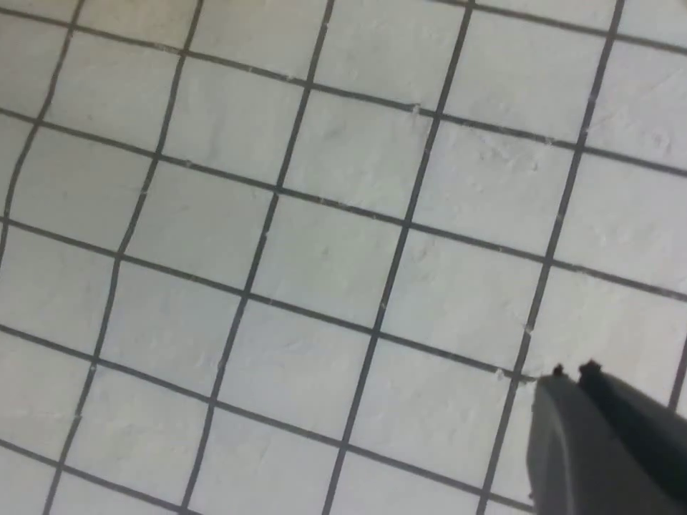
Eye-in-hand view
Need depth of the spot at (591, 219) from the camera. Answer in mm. roughly 219 millimetres
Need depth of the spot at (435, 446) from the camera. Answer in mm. roughly 217 millimetres
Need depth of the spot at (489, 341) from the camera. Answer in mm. roughly 219 millimetres
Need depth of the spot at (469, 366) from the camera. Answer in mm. roughly 218 millimetres
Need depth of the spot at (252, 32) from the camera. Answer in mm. roughly 241 millimetres
